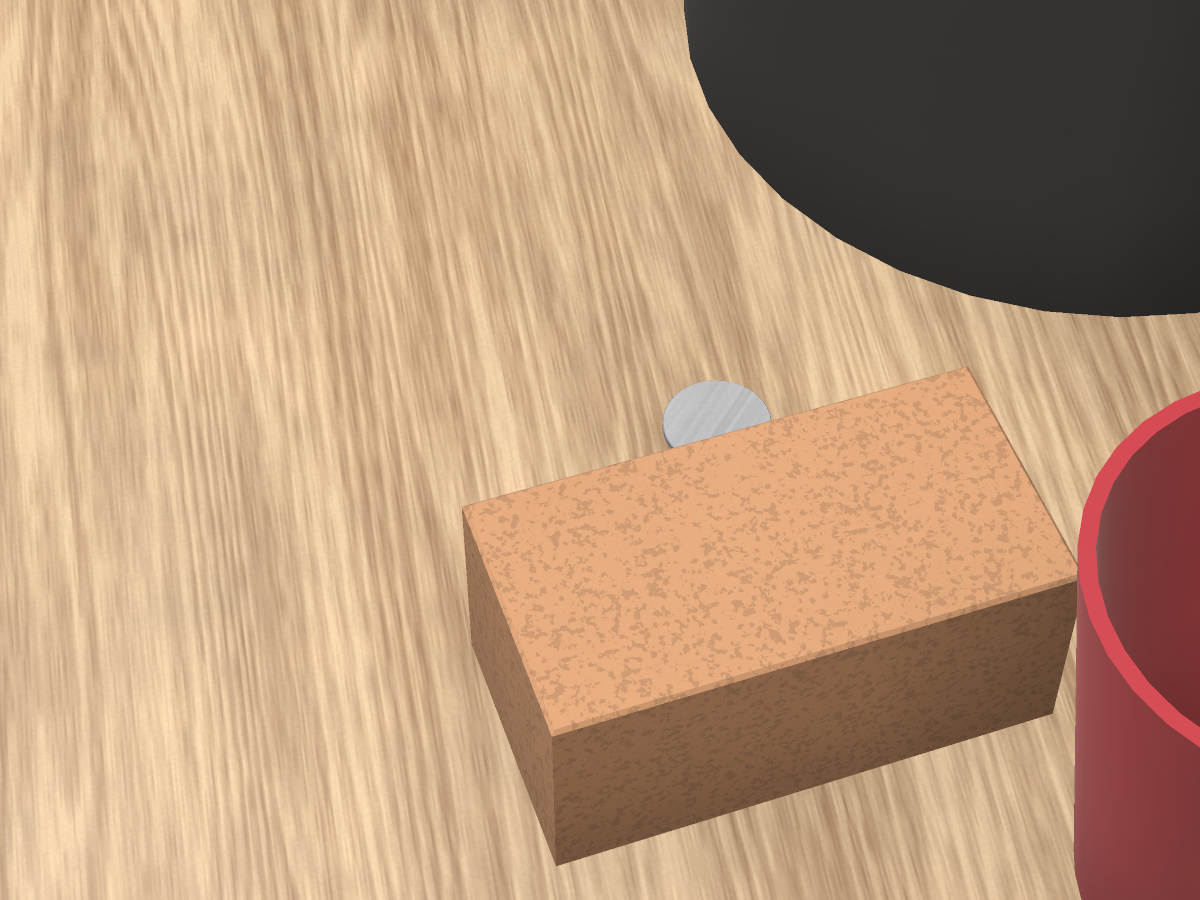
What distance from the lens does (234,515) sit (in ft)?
1.861

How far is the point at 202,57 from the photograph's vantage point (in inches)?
25.63

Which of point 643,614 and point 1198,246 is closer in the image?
point 643,614

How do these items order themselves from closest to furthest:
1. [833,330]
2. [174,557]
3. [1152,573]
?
[1152,573]
[174,557]
[833,330]

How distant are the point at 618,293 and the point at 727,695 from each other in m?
0.143

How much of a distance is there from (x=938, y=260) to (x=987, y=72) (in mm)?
62

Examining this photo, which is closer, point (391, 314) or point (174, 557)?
point (174, 557)

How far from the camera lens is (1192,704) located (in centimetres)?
52.0

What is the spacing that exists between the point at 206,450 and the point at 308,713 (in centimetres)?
7.1

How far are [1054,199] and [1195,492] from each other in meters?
0.115

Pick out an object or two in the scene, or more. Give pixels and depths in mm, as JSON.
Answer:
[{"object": "box", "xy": [767, 611], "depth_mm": 493}]

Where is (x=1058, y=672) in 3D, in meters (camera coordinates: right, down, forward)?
(0.089, 0.043, 0.524)

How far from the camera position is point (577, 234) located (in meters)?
0.616

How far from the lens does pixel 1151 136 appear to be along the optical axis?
55.3cm

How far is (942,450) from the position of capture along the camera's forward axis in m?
0.516

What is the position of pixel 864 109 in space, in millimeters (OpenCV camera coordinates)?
(57, -73, 577)

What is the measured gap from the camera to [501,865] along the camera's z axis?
0.517m

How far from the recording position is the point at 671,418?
22.85 inches
